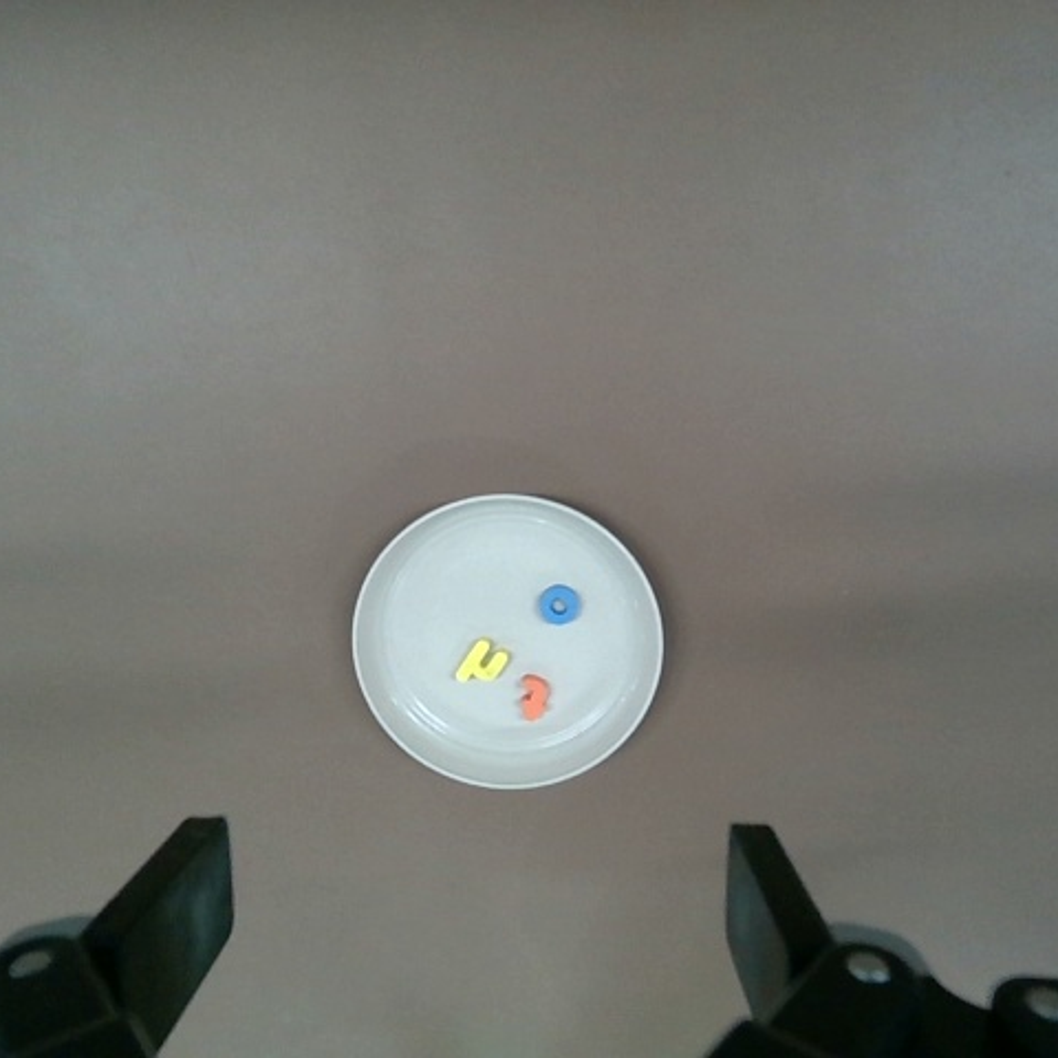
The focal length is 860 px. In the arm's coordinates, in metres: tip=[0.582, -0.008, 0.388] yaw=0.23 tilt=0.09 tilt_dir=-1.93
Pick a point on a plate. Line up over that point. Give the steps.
Plate: pixel (505, 622)
Where the gripper would land: (551, 511)
Offset right in the picture ≈ -0.030 m
Offset up in the picture ≈ -0.076 m
Picture right, in the arm's axes = (cos(yaw), sin(yaw)) = (cos(0.23), sin(0.23)) = (0.974, 0.228)
Picture up, in the arm's axes = (-sin(yaw), cos(yaw)) = (-0.228, 0.974)
Move = offset right × picture right + offset up × picture up = -0.030 × (0.974, 0.228) + (-0.076) × (-0.228, 0.974) = (-0.012, -0.081) m
Goal = tip + move = (0.582, -0.008) + (-0.012, -0.081) = (0.570, -0.089) m
Length of the move = √((-0.012)² + (-0.081)²) = 0.082 m
Lined up before the move (within 0.02 m)? 0.082 ≥ 0.02, so no
